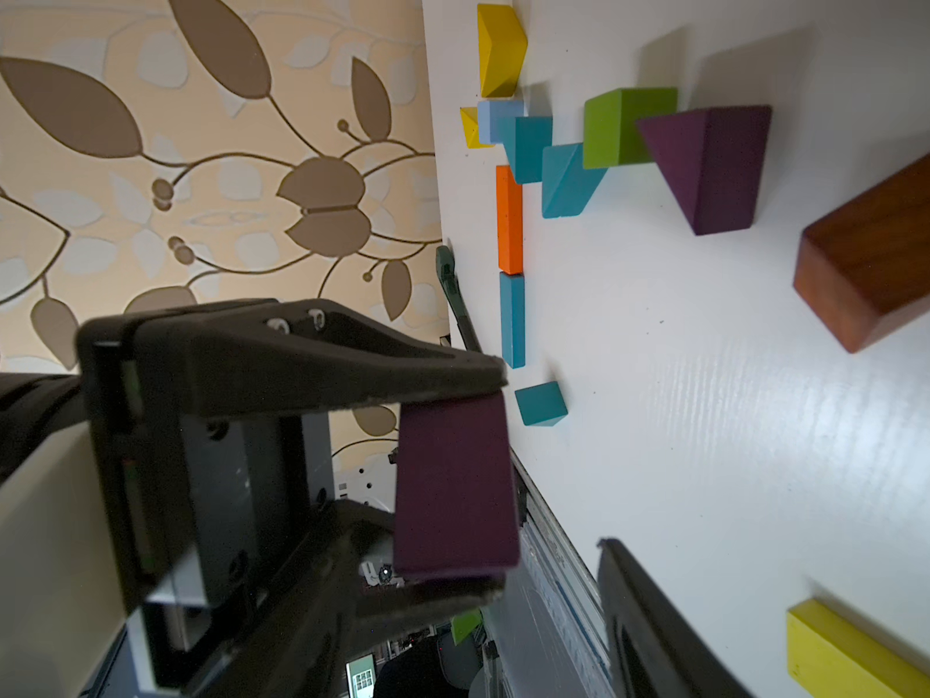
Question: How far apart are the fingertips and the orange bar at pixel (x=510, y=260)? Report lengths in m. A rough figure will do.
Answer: approx 0.27 m

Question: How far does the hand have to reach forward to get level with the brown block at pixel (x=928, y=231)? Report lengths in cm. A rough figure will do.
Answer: 3 cm along the approach axis.

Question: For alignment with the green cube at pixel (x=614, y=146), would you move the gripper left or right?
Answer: Right, no doubt.

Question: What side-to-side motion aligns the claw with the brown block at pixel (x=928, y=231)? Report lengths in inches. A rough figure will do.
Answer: 4 in to the right.

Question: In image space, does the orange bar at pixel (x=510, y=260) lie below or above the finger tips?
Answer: The orange bar at pixel (x=510, y=260) appears above the finger tips in the image.

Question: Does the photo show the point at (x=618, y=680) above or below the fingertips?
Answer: The point at (x=618, y=680) appears below the fingertips in the photo.

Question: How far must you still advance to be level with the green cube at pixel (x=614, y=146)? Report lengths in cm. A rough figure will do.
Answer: 13 cm forward.

